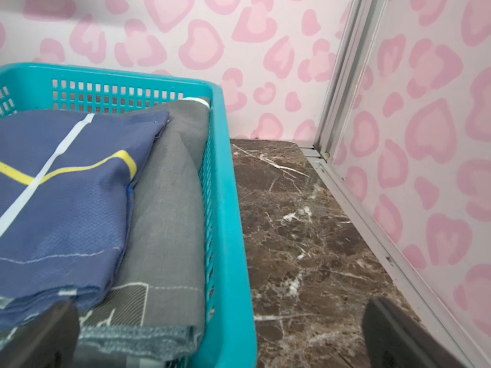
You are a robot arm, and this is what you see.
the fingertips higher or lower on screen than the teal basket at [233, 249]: lower
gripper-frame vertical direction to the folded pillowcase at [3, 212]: down
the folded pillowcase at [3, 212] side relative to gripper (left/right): left
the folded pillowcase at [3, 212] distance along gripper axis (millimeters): 90
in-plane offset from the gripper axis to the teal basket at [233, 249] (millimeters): right by 8, then down by 28
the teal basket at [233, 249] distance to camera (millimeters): 158
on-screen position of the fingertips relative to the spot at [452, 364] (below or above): above
